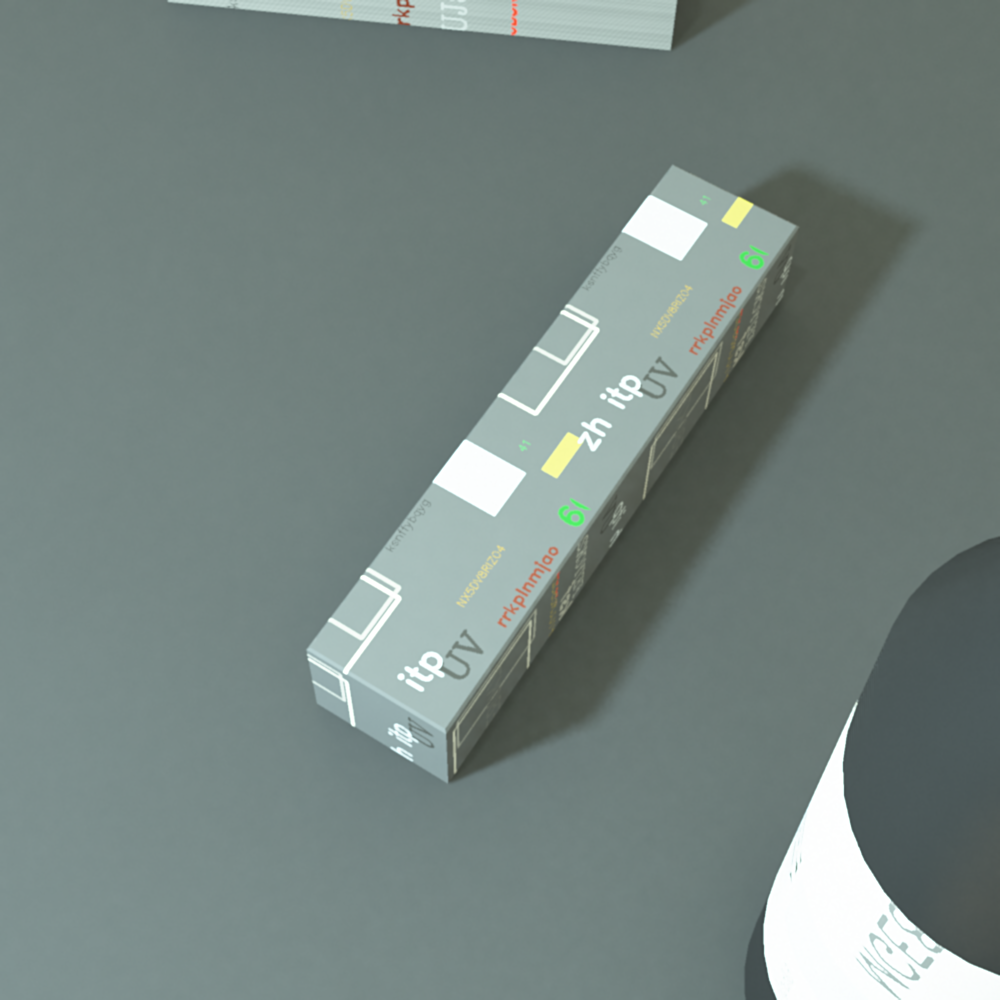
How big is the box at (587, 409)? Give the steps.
Physical size ~ 19.8 cm
Opposite edges: (366, 733), (734, 196)
Apparent size = sqrt((734 - 366)**2 + (733 - 196)**2) = 651 px
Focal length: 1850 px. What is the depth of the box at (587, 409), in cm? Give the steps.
Depth = focal length * physical size / apparent size = 1850 * 19.8 / 651 = 56.3 cm
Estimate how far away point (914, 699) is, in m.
0.313
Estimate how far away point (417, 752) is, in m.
0.505
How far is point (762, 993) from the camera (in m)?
0.459
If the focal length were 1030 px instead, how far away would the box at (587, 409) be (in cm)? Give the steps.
Depth = focal length * physical size / apparent size = 1030 * 19.8 / 651 = 31.3 cm
